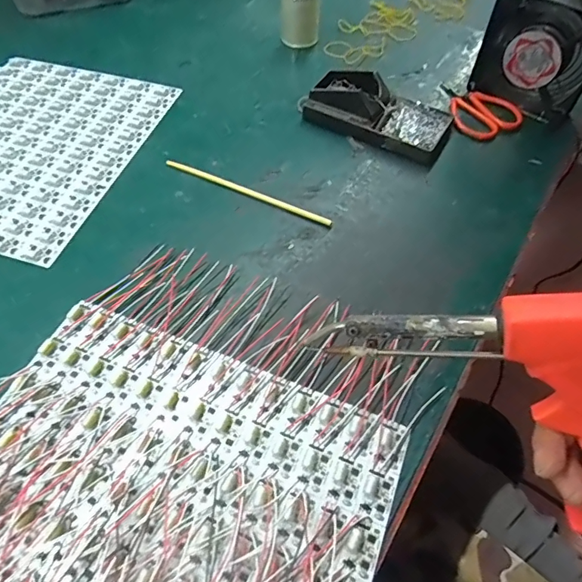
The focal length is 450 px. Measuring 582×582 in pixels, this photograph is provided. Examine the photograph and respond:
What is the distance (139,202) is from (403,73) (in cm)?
38.9

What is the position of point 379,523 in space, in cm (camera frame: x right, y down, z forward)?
(5.8, 15.3, 29.9)

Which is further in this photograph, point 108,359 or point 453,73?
point 453,73

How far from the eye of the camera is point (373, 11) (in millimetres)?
683

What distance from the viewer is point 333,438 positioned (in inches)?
12.98

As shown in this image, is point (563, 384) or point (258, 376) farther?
point (258, 376)

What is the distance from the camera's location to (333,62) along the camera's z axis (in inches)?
24.50

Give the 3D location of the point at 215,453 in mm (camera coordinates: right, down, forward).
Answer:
(-53, 115, 322)

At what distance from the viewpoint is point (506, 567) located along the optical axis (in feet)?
1.344

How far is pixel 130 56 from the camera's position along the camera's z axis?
623mm

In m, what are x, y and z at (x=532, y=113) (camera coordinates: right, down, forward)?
(0.288, -0.212, 0.540)

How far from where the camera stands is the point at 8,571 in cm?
28.0

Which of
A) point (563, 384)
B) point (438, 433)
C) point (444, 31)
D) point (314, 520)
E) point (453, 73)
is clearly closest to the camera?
point (563, 384)

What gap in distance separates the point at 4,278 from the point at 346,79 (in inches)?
16.80

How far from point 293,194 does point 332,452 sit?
26.5 centimetres

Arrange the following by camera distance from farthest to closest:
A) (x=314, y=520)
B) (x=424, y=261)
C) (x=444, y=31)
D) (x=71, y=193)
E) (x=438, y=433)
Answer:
(x=444, y=31)
(x=71, y=193)
(x=424, y=261)
(x=438, y=433)
(x=314, y=520)

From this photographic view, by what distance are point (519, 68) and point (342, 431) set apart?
46.3cm

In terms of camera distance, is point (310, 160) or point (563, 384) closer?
point (563, 384)

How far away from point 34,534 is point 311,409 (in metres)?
0.198

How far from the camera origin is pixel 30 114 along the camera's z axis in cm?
54.0

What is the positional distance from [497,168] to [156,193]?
370 millimetres

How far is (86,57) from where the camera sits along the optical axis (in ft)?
2.069

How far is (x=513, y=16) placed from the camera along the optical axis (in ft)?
1.602
